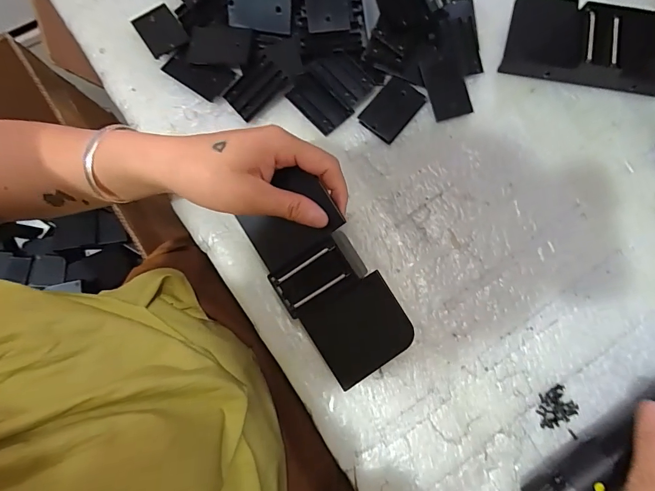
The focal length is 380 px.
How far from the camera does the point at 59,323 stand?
238 mm

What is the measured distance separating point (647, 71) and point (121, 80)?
474mm

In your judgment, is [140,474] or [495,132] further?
[495,132]

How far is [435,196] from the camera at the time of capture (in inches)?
12.70

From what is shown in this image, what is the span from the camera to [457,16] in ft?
1.103

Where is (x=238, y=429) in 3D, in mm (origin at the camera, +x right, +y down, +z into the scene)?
(-68, 143, 304)

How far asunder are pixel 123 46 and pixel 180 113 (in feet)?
0.271

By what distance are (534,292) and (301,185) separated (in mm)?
209

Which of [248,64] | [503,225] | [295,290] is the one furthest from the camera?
[248,64]

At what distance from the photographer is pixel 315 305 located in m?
0.277

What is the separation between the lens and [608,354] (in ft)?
0.929

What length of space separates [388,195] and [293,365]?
0.163 metres

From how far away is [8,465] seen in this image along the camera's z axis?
0.555 feet

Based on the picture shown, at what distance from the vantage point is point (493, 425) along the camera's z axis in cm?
28.4

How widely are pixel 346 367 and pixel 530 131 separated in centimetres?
26.1

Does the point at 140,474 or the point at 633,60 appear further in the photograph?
the point at 633,60

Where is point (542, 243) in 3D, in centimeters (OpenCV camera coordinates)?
(18.5, -0.2, 30.8)

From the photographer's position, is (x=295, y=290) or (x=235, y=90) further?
(x=235, y=90)

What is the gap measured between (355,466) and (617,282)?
0.860 feet

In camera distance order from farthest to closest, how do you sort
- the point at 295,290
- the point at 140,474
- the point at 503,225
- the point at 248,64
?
the point at 248,64
the point at 503,225
the point at 295,290
the point at 140,474

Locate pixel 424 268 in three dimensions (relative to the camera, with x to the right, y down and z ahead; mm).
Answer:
(83, 19, 312)

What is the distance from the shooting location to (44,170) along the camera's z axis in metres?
0.295

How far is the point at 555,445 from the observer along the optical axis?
0.903 feet
